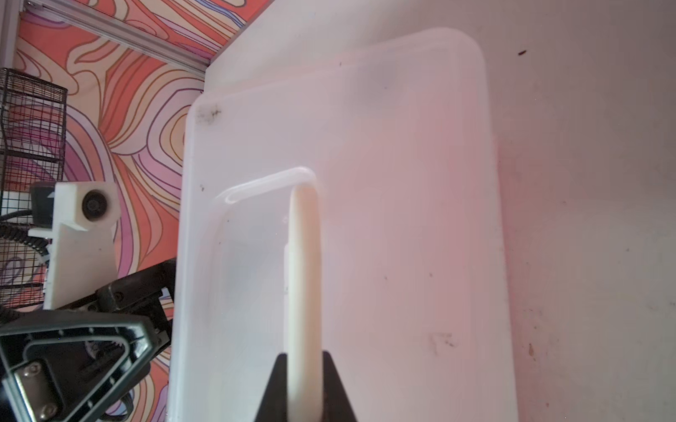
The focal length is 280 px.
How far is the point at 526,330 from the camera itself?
0.197 metres

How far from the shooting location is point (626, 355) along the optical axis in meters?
0.169

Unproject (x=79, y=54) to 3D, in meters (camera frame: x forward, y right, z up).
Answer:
(0.541, -0.571, 0.327)

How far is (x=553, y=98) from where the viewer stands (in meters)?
0.198

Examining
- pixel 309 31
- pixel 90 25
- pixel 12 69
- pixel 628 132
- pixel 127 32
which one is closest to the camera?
pixel 628 132

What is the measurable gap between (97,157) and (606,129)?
31.76 inches

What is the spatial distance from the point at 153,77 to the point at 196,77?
0.368ft

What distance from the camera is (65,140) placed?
528mm

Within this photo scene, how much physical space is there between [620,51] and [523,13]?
0.208 ft

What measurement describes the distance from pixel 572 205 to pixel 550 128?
0.047 m

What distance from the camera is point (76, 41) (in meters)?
0.535

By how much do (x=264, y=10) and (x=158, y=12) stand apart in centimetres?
25.7

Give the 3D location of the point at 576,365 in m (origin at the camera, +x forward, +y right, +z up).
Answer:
(0.181, 0.133, -0.082)

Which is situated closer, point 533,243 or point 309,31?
point 533,243

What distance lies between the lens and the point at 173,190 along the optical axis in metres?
0.692

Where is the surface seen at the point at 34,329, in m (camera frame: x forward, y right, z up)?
(0.119, -0.150, -0.055)

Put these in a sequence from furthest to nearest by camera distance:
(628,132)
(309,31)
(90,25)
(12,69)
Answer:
(90,25)
(12,69)
(309,31)
(628,132)

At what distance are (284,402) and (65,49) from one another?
2.697ft

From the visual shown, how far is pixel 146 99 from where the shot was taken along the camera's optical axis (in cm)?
63.9

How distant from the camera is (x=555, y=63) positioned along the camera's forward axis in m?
0.199

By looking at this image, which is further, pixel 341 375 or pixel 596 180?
pixel 341 375

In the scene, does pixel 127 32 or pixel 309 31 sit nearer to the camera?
pixel 309 31

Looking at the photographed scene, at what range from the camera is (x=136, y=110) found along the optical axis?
24.53 inches
